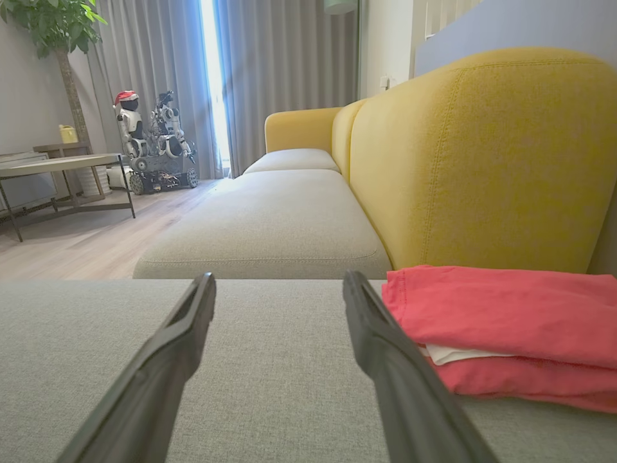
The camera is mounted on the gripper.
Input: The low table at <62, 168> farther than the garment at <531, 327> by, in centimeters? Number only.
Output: 154.9
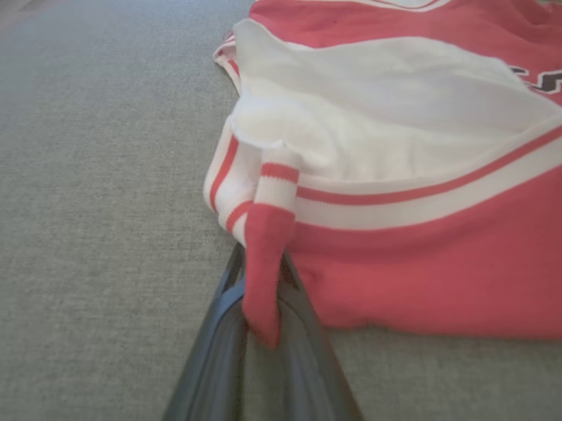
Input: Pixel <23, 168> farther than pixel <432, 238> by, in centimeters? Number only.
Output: 2.6
